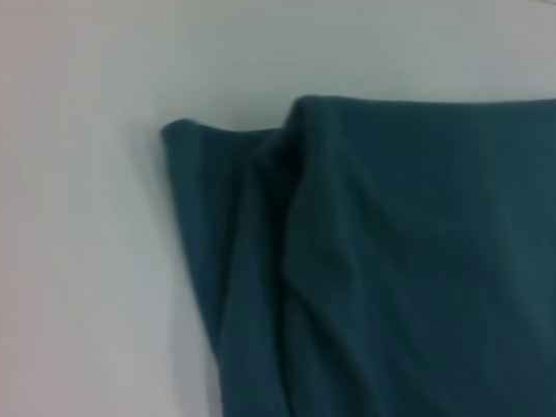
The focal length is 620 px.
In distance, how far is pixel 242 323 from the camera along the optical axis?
211mm

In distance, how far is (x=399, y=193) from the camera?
0.862 ft

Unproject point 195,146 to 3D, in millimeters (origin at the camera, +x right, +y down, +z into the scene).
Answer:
(-32, -24, 239)

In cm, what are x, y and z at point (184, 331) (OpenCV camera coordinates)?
(-3.0, 4.0, 20.3)

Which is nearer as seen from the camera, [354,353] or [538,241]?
[354,353]

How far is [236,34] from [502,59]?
15.8 cm

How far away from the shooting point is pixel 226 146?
9.69 inches

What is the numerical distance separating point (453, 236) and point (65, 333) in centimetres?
15.7

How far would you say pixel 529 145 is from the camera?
1.041 ft

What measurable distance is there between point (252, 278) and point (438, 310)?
0.07 m

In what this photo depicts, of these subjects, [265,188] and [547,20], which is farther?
[547,20]

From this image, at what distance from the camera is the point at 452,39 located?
34.2 centimetres

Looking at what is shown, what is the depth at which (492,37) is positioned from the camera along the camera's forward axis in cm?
36.0

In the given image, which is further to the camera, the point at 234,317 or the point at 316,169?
the point at 316,169

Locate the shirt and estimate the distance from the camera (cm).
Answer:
(430, 288), 24.6 cm

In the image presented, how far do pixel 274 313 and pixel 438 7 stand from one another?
8.60 inches

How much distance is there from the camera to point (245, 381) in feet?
0.66

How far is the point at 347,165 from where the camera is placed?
25.4cm
